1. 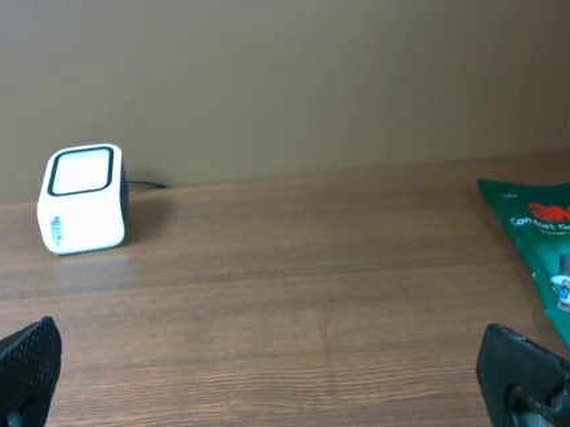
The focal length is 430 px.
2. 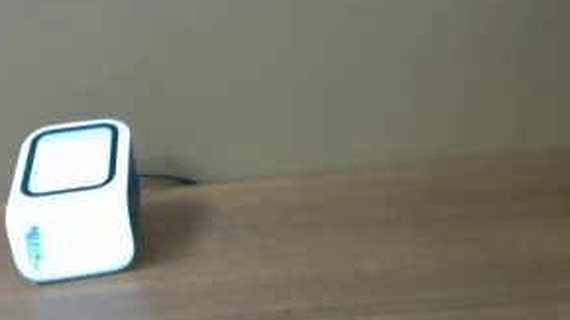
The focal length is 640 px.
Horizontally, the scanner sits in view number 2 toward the left.
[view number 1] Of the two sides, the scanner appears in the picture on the left.
